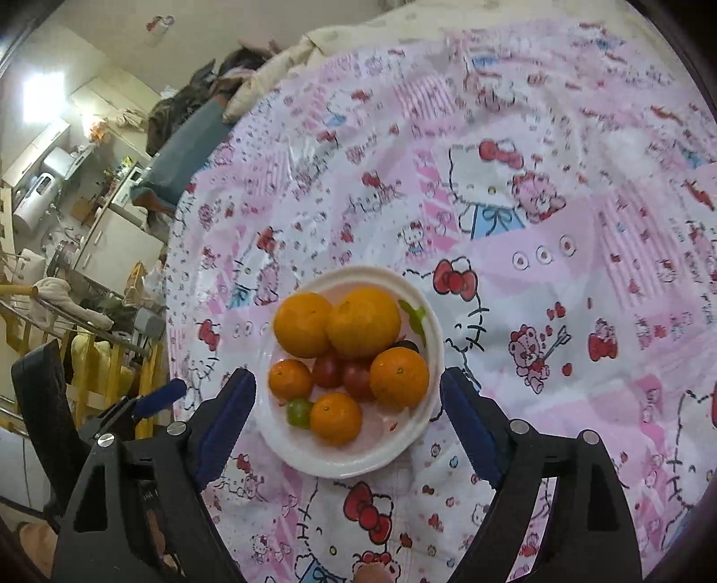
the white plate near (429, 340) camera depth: 20.4cm
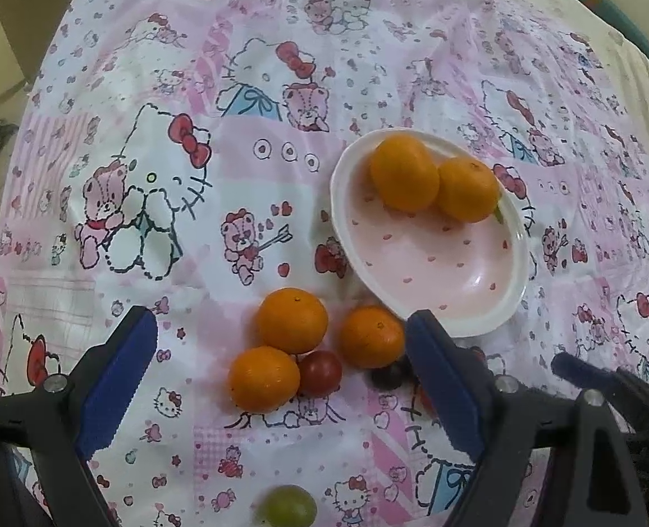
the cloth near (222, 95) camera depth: 26.5cm
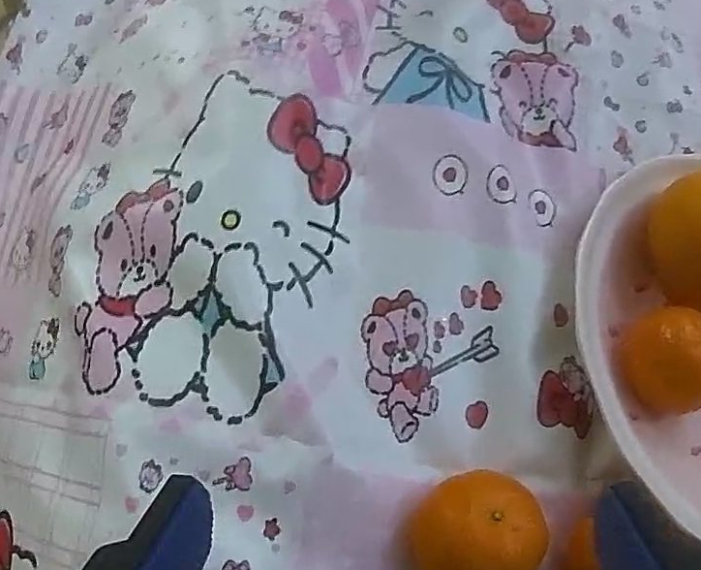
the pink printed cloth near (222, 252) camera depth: 20.8cm
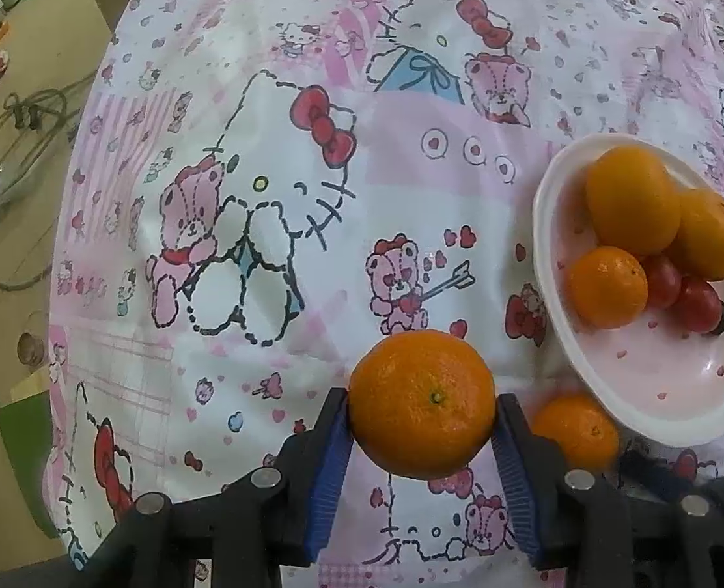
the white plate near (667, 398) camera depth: 17.2cm
